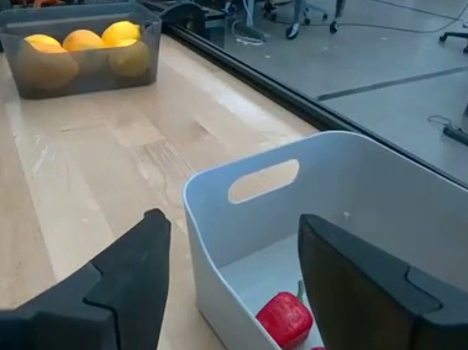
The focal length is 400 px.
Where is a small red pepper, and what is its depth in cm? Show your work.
Pixel: (285, 317)
Edges: (276, 296), (307, 336)
Apparent size = √((307 − 276)² + (336 − 296)²) = 51 px
Physical size ≈ 2.5 cm
Distance = focal length × physical size / apparent size = 400 × 2.5 / 51 = 19.6 cm
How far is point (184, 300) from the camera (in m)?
0.251
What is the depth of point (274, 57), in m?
3.301
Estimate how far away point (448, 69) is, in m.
3.221
